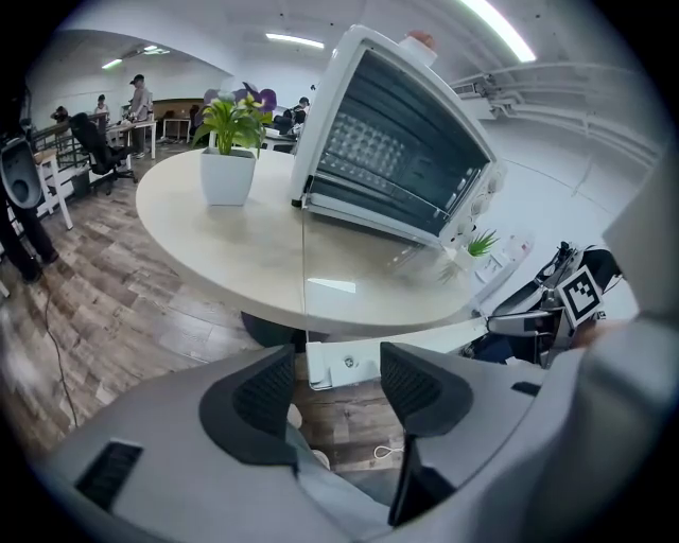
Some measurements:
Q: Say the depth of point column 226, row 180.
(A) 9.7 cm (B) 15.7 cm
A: B
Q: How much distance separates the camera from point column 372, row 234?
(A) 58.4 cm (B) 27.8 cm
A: B
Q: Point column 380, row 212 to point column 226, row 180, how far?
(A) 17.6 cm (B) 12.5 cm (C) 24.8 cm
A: C
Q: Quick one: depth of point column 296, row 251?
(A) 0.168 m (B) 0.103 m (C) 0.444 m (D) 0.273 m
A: A
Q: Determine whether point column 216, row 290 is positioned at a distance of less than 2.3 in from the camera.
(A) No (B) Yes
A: A
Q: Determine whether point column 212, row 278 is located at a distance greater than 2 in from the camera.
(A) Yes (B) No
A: A
